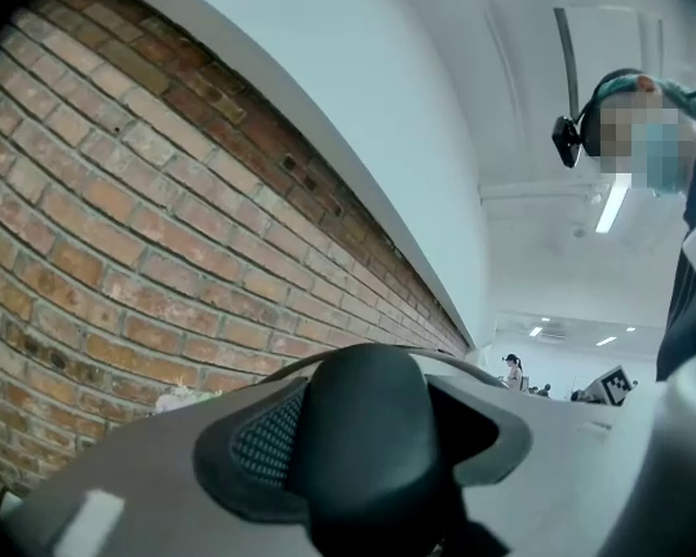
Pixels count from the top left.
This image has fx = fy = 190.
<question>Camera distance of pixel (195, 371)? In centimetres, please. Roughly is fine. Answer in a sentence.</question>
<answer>Looking through the camera, pixel (195, 371) is about 32 cm away.</answer>
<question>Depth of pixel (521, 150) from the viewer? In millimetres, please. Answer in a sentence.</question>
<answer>From where the picture was taken, pixel (521, 150) is about 1235 mm away.</answer>
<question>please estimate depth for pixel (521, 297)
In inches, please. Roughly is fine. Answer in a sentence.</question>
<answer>Pixel (521, 297) is at a depth of 86 in.</answer>
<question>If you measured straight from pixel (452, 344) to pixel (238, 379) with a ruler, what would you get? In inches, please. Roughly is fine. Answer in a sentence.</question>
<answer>The direct distance between pixel (452, 344) and pixel (238, 379) works out to 77 in.</answer>
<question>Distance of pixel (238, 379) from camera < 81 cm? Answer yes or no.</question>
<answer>yes</answer>
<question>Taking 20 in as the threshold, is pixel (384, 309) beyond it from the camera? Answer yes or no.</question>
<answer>yes</answer>
